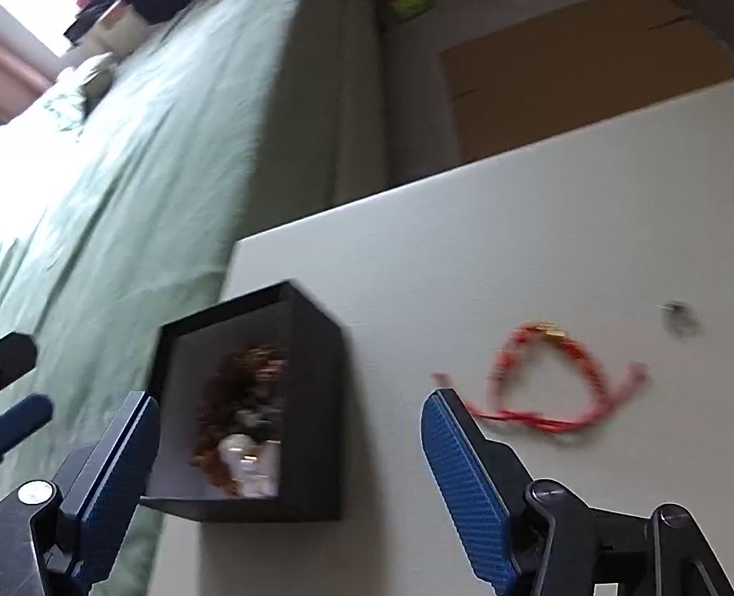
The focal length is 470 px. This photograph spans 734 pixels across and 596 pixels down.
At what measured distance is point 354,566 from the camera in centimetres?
19.7

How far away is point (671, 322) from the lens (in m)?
0.182

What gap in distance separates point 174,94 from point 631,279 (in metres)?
0.817

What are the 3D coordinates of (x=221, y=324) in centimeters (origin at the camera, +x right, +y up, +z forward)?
(-8.6, -1.6, 27.3)

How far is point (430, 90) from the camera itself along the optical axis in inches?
43.57

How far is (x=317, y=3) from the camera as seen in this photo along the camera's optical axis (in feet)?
2.738

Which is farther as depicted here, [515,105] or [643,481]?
[515,105]

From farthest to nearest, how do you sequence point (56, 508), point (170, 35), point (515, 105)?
point (170, 35), point (515, 105), point (56, 508)

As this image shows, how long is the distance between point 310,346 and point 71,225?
0.708 metres

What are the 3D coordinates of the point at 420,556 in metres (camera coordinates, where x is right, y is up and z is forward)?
(0.028, -0.113, 0.187)

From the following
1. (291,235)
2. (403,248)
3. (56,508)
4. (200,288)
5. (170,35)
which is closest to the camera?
(56,508)

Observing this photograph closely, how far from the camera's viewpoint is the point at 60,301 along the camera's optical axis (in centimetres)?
54.0

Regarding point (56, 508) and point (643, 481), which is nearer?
point (56, 508)

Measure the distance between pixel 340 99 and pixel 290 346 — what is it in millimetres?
662

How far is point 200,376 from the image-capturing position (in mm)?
272

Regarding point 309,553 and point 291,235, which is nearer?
point 309,553

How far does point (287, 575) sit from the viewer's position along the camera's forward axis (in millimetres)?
208

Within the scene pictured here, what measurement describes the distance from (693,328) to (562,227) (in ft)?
0.294

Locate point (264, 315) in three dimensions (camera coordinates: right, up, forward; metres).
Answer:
(-0.057, -0.010, 0.263)

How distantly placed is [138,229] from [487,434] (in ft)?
1.556

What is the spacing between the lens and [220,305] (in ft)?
0.869

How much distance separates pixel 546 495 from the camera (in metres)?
0.077

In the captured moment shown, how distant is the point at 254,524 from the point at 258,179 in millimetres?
349
